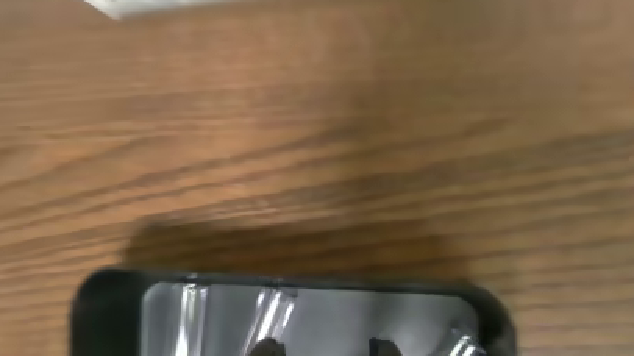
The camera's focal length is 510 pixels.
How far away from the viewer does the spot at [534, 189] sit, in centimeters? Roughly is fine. The camera is 22 centimeters from the spot at [534, 189].
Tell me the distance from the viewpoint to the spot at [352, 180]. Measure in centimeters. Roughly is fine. About 24 centimeters.
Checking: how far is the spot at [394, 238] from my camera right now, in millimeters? Around 233 millimeters.
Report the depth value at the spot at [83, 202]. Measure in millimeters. I'd estimate 274 millimeters.
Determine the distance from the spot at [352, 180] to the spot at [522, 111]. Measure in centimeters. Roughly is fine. Somewhere around 8 centimeters.
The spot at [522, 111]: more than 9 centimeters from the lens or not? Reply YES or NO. YES
